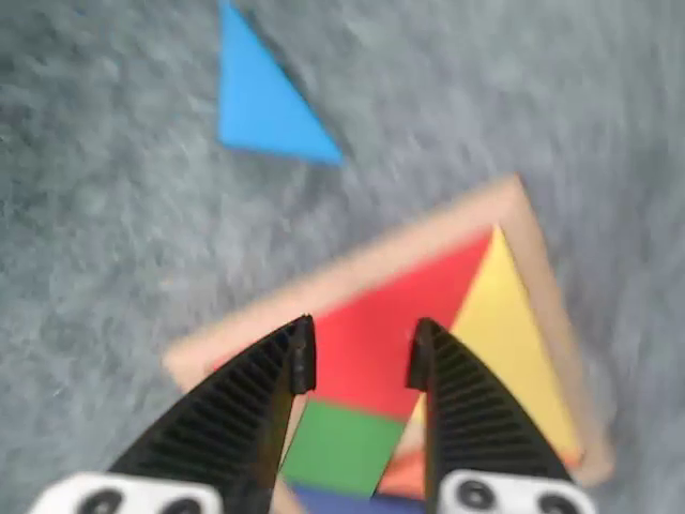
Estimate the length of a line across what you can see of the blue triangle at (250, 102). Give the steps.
Real size: about 2.4 cm
Edges: (218, 127), (287, 76)
Apparent size = sqrt((287 - 218)^2 + (127 - 76)^2) = 86 px
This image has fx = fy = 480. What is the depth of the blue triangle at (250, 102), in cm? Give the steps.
Distance = focal length * real size / apparent size = 480 * 2.4 / 86 = 13.4 cm
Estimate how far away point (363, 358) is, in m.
0.163
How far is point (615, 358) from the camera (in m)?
0.175
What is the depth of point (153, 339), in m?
0.163
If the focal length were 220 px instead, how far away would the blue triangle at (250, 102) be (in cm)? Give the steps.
Distance = focal length * real size / apparent size = 220 * 2.4 / 86 = 6.1 cm
